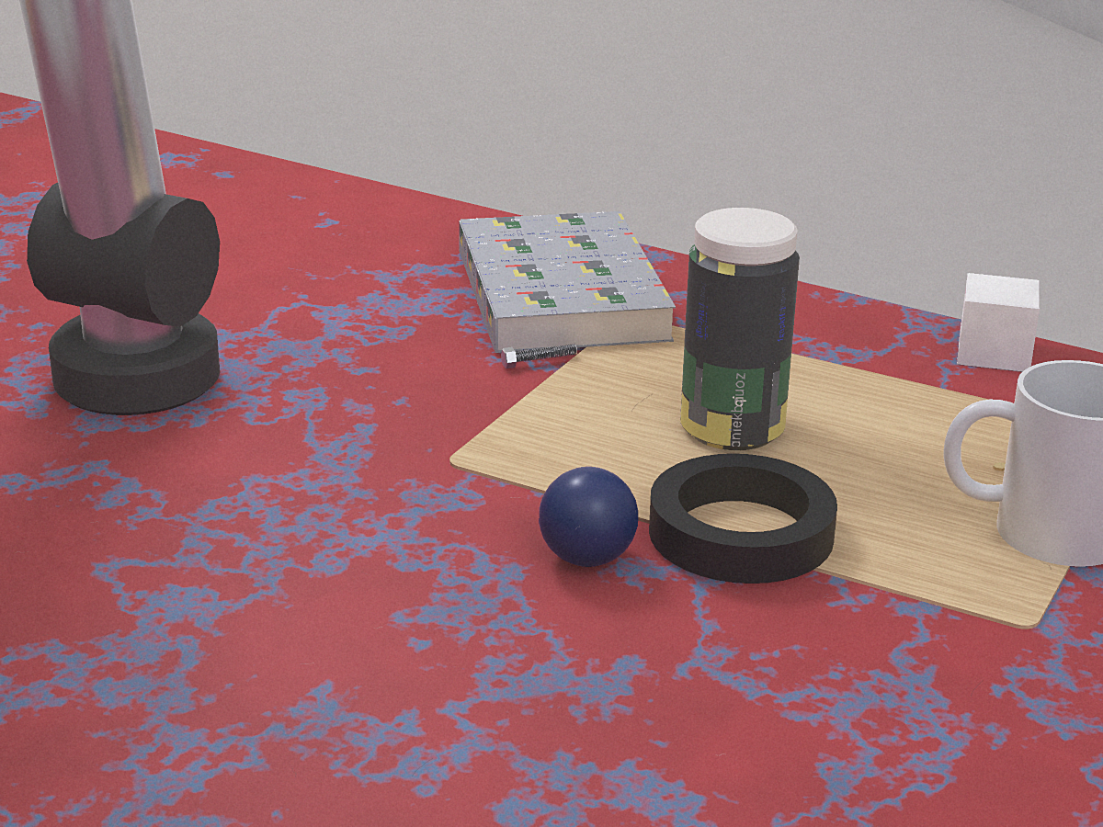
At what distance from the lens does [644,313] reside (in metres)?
1.301

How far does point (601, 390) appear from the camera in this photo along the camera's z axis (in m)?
1.243

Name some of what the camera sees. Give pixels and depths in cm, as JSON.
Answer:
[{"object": "ball", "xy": [588, 516], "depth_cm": 101.4}, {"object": "block", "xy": [998, 322], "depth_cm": 127.0}]

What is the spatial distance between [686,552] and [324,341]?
0.385 m

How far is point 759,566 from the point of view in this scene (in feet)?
3.367

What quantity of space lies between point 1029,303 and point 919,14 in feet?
13.956

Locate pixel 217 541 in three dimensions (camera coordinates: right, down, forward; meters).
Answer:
(-0.194, 0.075, 1.067)

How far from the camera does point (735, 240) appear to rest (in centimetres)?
110.6

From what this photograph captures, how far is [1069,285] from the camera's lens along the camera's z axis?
11.688ft

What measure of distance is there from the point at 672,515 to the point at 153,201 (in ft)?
1.296

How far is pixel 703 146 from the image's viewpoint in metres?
4.253

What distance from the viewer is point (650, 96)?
180.57 inches

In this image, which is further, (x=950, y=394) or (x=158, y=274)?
(x=950, y=394)

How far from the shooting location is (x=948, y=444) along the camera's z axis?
3.499ft

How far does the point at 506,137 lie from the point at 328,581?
10.963 feet

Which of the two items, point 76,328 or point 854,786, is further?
point 76,328

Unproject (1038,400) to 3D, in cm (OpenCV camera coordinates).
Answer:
(28.6, -0.8, 108.0)

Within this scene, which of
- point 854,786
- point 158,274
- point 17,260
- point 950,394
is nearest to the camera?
point 854,786
